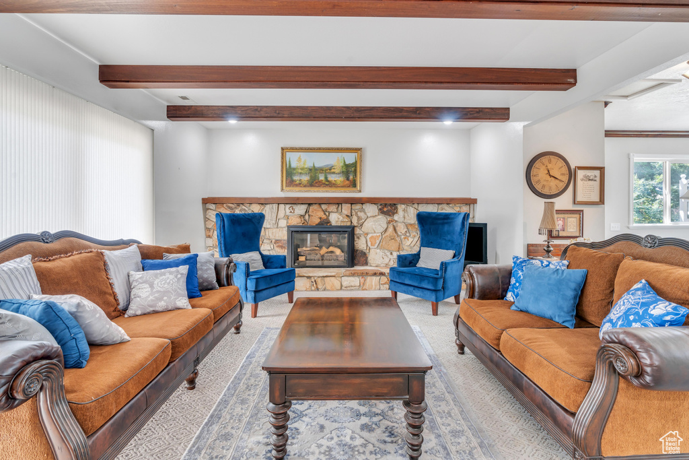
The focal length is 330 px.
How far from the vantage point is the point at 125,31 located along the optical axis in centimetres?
244

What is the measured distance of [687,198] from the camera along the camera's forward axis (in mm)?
2730

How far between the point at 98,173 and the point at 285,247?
265 cm

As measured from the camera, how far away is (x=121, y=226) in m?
3.76

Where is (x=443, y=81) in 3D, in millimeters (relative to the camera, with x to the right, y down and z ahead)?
(929, -1391, 3072)

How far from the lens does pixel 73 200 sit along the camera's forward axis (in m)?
3.01

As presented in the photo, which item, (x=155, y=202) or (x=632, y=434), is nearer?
(x=632, y=434)

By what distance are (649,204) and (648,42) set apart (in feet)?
13.9

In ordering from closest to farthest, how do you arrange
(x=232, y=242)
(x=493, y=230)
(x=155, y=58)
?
1. (x=155, y=58)
2. (x=232, y=242)
3. (x=493, y=230)

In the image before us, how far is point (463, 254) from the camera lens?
416 cm

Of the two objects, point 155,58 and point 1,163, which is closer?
point 1,163

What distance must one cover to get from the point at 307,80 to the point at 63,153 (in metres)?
2.25

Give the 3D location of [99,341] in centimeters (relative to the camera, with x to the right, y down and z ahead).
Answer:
(-129, 59, 174)

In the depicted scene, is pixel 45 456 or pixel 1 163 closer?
pixel 45 456

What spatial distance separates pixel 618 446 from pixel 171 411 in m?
2.22

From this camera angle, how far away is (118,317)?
2293mm

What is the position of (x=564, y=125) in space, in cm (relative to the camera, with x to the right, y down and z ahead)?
(283, -134, 422)

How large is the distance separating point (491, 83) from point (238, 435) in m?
3.40

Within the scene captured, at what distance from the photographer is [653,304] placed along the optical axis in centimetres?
158

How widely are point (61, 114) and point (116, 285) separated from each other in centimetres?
170

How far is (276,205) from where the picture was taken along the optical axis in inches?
208

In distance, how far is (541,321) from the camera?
215 centimetres

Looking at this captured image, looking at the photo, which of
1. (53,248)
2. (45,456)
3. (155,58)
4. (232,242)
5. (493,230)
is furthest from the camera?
(493,230)
